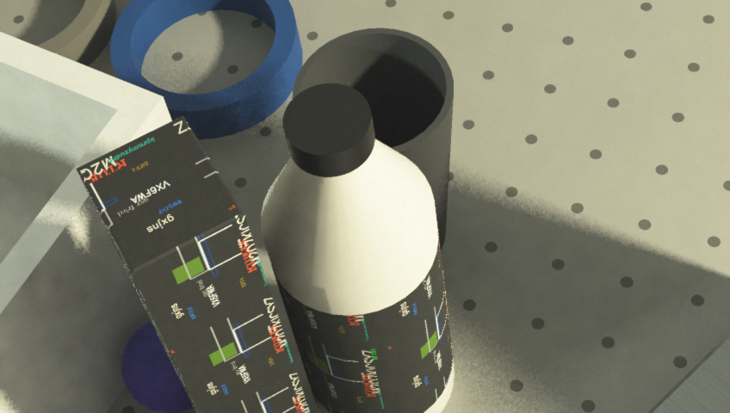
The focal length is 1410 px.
camera to the bottle near (358, 261) distance pls
[A] 84 cm
[B] 142 cm
[C] 50 cm
[D] 241 cm
C
How far from the camera would you say pixel (350, 182) is?
[A] 48 cm
[B] 23 cm
A
Tell me the distance from the viewpoint to pixel (248, 121).
[A] 71 cm
[B] 146 cm
[C] 17 cm
[D] 35 cm
A
how far is it pixel (185, 10) to the bottle near (358, 261)
[A] 30 cm
[B] 22 cm
[C] 15 cm
A
What distance is pixel (185, 10) from the camera at?
[A] 138 cm
[B] 76 cm
[C] 252 cm
B
